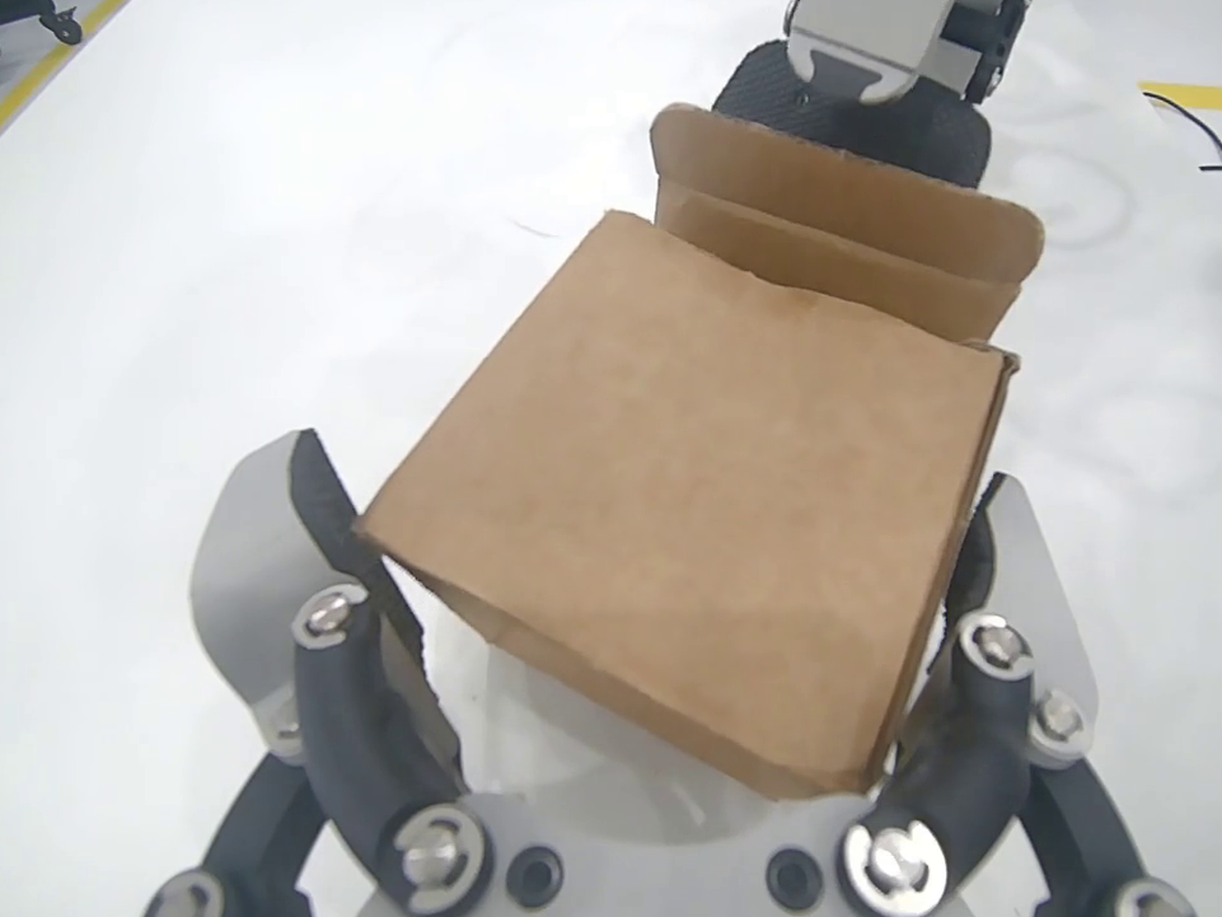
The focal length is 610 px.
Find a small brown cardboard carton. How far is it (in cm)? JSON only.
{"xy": [700, 492], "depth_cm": 9.9}
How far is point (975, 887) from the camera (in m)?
0.132
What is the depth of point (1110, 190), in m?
0.261
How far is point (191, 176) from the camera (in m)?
0.264
